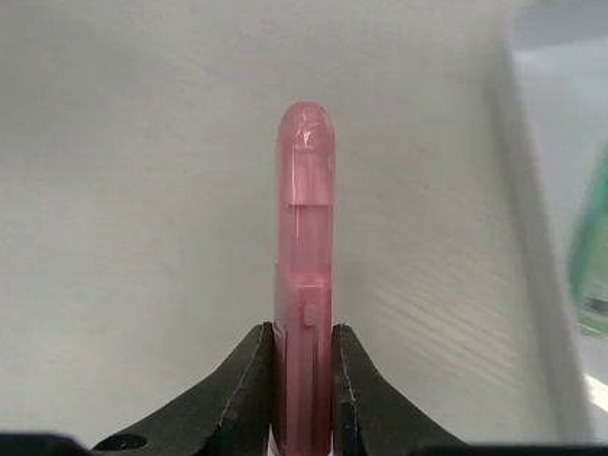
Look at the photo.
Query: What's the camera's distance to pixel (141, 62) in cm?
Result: That's 29.3 cm.
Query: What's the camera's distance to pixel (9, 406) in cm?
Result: That's 26.4 cm.
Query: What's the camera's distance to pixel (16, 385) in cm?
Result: That's 26.6 cm.
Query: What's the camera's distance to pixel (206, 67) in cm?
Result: That's 28.6 cm.
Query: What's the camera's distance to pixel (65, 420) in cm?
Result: That's 25.8 cm.
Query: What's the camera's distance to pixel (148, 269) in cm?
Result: That's 26.8 cm.
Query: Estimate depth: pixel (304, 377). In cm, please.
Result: Somewhere near 12.2 cm.
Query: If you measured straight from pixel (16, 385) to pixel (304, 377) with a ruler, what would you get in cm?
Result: It comes to 20.3 cm.
